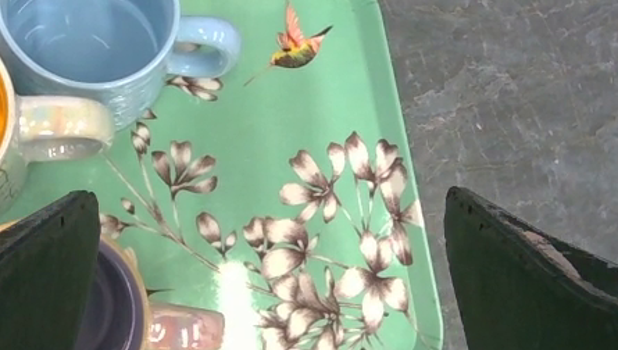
distance camera to pixel (x=242, y=168):
39.7 centimetres
pixel of the tray:
(x=372, y=100)
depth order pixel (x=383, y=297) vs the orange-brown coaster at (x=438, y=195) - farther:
No orange-brown coaster in this image
foreground pick, the blue mug at (x=82, y=17) vs pixel (x=447, y=302):
The blue mug at (x=82, y=17)
